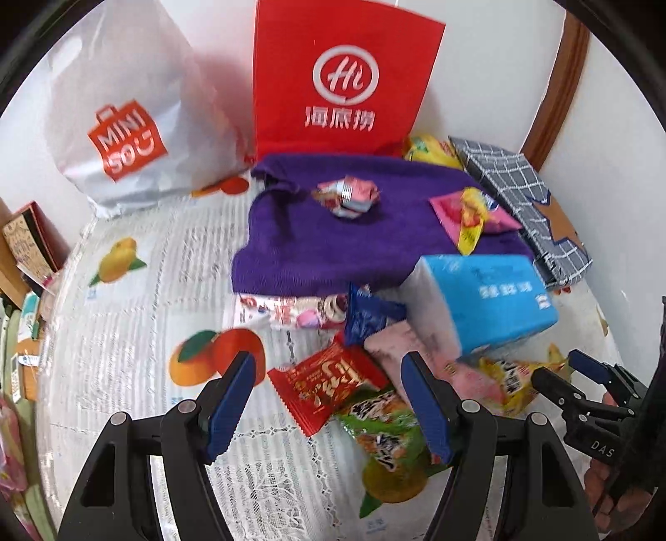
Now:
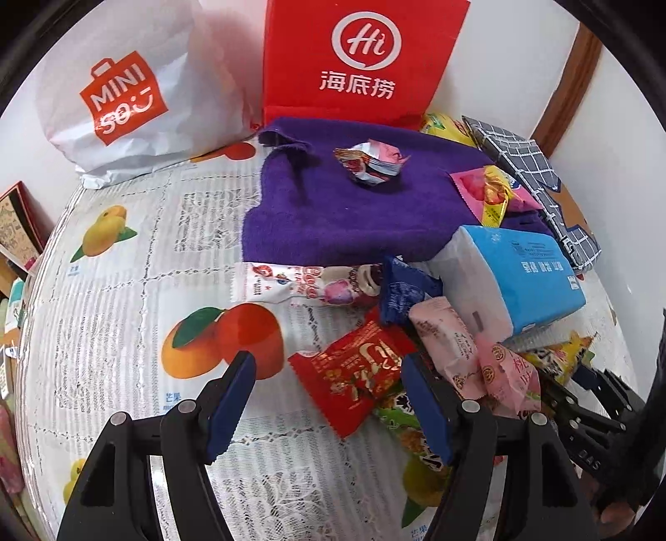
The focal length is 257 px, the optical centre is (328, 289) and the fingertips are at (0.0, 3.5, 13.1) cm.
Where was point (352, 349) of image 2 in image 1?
[317, 366]
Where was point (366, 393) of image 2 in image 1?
[327, 401]
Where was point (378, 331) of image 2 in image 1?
[340, 351]
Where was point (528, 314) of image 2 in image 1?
[478, 337]
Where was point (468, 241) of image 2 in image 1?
[427, 272]
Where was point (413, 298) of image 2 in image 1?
[373, 324]
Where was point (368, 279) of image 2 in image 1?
[334, 308]
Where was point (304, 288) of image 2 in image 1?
[280, 316]
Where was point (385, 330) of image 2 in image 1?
[346, 351]
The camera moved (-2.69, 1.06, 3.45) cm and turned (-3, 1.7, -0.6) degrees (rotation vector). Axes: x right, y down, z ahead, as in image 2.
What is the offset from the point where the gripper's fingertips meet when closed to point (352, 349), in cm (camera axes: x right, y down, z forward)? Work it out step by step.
Same point in image 1: (317, 366)
Lens distortion: small
Without the rotation = (317, 366) rotated by (3, -1.7, 0.6) degrees = (309, 352)
Shift in x = 309 - 352 = -43 px
Pixels from centre = 309 - 328 = -19 px
Depth = (focal length * move right - pixels from centre * move ahead) / shift = (257 * (-2.69) - (-19) * 3.45) / (-43) = (-691.33 - (-65.55)) / (-43) = -625.78 / (-43) = 14.6 cm
Right of the camera = (x - centre x) * depth / focal length = (352 - 328) * 14.6 / 257 = 1.4 cm
Down from the camera = (y - centre y) * depth / focal length = (349 - 289) * 14.6 / 257 = 3.4 cm
From the fingertips = (right, down, depth) - fingertips = (1.4, 3.4, 14.6) - (0.0, 3.5, 13.1) = (1.4, -0.1, 1.5) cm
If I closed now, would that point be between the fingertips? maybe
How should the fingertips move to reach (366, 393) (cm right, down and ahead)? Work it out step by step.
Same point in image 1: (327, 401)
Lens distortion: small
Without the rotation = (327, 401) rotated by (3, -1.7, 0.6) degrees = (318, 385)
Shift in x = 318 - 366 = -48 px
Pixels from centre = 318 - 328 = -10 px
Depth = (focal length * move right - pixels from centre * move ahead) / shift = (257 * (-2.69) - (-10) * 3.45) / (-48) = (-691.33 - (-34.5)) / (-48) = -656.83 / (-48) = 13.7 cm
Right of the camera: about 2.2 cm
Down from the camera: about 6.0 cm
From the fingertips = (right, down, depth) - fingertips = (2.2, 6.0, 13.7) - (0.0, 3.5, 13.1) = (2.2, 2.5, 0.6) cm
If I closed now, would that point be between the fingertips? no
